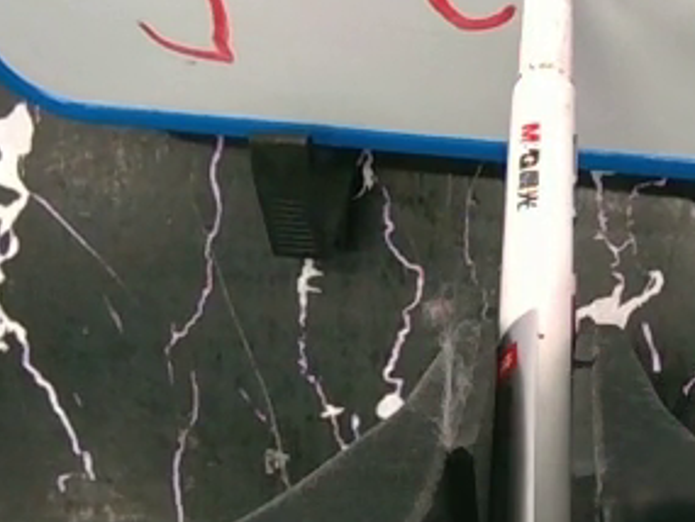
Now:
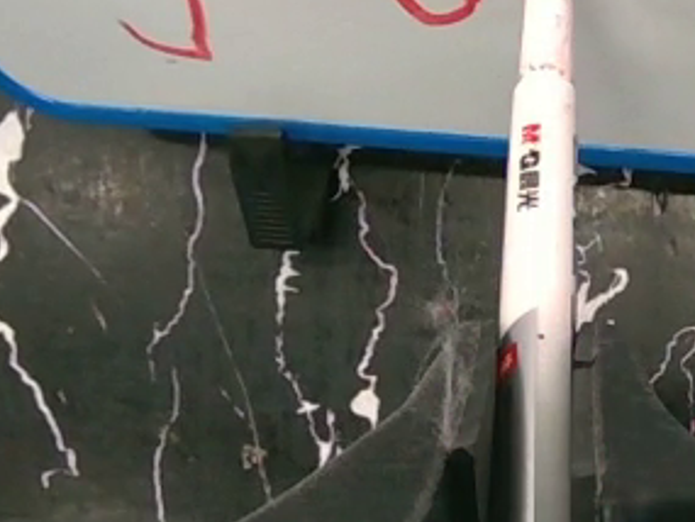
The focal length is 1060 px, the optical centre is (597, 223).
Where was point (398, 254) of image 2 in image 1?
[425, 255]
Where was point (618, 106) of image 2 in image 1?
[652, 113]
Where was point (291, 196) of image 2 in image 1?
[315, 199]
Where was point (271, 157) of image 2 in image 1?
[295, 161]
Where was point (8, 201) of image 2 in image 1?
[18, 196]
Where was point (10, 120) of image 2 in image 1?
[19, 112]
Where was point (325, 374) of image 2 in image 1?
[350, 377]
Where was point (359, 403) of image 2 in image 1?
[385, 407]
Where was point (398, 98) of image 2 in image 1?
[430, 98]
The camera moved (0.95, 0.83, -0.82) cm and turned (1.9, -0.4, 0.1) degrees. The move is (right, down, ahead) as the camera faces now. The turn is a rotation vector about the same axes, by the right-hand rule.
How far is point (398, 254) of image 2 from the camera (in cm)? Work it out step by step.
Same point in image 1: (425, 255)
Lens distortion: small
Without the rotation = (425, 255) rotated by (-1.9, 0.4, -0.1) degrees = (432, 290)
Disparity in y = 290 - 254 = 36 px
Pixels from centre = 290 - 223 = 67 px
Depth = (focal length · move down - pixels from centre · move ahead) / disparity = (1060 · 0.83 - 67 · (-0.82)) / 36 = (879.8 - (-54.94)) / 36 = 934.74 / 36 = 26.0 cm
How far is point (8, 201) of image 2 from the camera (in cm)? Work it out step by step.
Same point in image 1: (18, 196)
Lens distortion: small
Without the rotation = (18, 196) rotated by (-1.9, 0.4, -0.1) degrees = (28, 232)
Disparity in y = 232 - 201 = 31 px
Pixels from centre = 232 - 223 = 9 px
Depth = (focal length · move down - pixels from centre · move ahead) / disparity = (1060 · 0.83 - 9 · (-0.82)) / 31 = (879.8 - (-7.38)) / 31 = 887.18 / 31 = 28.6 cm
